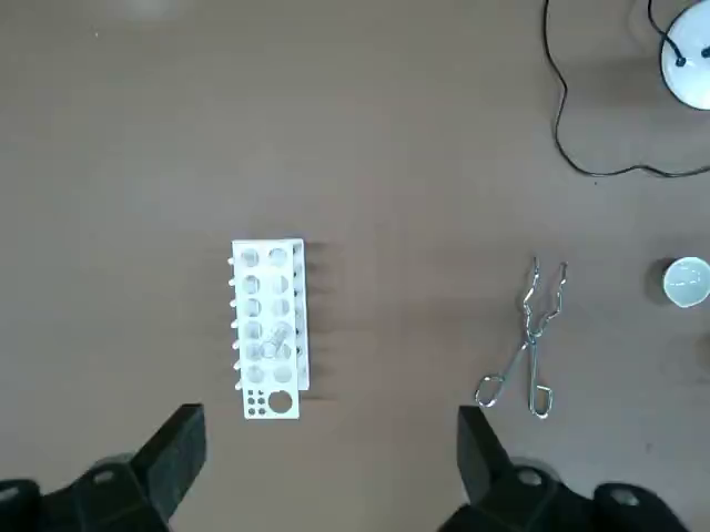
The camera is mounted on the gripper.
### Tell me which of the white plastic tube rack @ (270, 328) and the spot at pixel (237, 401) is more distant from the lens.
I think the spot at pixel (237, 401).

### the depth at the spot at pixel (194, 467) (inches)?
Looks like 5.1 in.

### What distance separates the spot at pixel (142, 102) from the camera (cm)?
I'd estimate 59.0 cm.

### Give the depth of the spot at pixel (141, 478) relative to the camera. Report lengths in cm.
The camera is 10.5 cm from the spot at pixel (141, 478).

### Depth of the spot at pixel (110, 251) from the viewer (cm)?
I'd say 61.7 cm.

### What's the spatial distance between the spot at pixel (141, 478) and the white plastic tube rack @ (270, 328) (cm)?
Looks like 42.6 cm.

